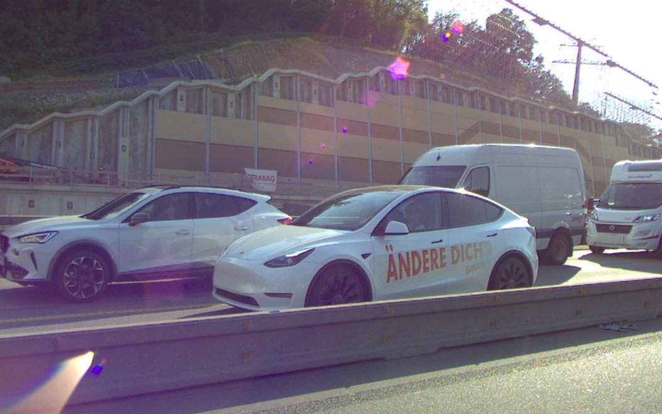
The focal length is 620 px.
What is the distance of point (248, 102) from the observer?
56.3 meters

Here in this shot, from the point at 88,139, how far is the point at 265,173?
14345mm

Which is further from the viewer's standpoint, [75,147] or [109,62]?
[109,62]

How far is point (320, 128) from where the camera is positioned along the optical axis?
6178cm

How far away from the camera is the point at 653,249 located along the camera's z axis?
57.2ft

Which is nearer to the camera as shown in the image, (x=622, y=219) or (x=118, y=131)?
(x=622, y=219)

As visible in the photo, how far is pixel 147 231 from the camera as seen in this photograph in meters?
8.37

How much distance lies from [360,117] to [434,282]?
59179 mm

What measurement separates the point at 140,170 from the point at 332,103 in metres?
25.0

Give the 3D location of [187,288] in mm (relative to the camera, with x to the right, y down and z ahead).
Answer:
(-2154, 1171, 9129)

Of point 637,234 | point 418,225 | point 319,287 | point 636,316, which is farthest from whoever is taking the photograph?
point 637,234

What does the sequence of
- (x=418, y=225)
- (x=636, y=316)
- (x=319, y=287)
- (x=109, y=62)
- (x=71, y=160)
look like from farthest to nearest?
(x=109, y=62), (x=71, y=160), (x=636, y=316), (x=418, y=225), (x=319, y=287)

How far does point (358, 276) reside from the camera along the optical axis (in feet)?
23.3

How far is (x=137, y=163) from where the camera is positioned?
49.3m

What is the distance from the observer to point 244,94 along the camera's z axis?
56685 mm

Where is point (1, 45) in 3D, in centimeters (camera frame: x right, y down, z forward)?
(-3629, -1705, 6474)

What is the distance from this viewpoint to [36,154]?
4478 cm

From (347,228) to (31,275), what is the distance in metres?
4.03

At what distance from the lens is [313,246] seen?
22.7 ft

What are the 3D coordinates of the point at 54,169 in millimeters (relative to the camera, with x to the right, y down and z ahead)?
(-20776, -2678, 44691)

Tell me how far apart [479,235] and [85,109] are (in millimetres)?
43695

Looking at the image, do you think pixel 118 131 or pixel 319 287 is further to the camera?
pixel 118 131

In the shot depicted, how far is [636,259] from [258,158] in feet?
140
